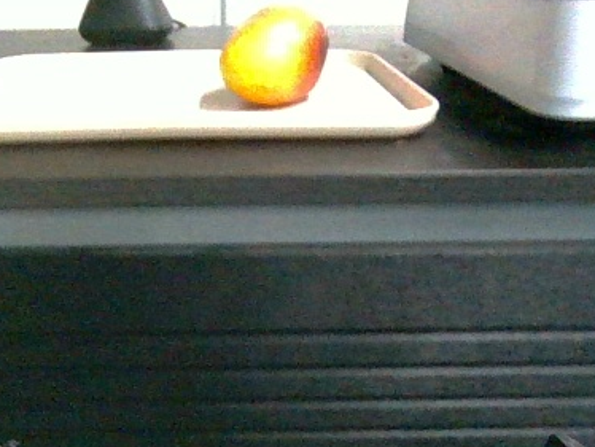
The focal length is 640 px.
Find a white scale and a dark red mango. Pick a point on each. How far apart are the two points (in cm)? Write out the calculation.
White scale: pixel (567, 37), depth ≈ 30.0 cm
Dark red mango: pixel (274, 56), depth ≈ 38.1 cm
Gap across the image ≈ 13.3 cm
Depth gap = 38.1 − 30.0 = 8.1 cm
Total distance = √(gap across the image² + depth gap²) = √(13.3² + 8.1²) = 15.6 cm
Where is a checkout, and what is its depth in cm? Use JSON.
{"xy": [207, 385], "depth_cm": 35.5}
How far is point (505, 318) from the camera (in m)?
0.334
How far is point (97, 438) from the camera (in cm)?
37.1
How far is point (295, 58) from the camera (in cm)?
38.7
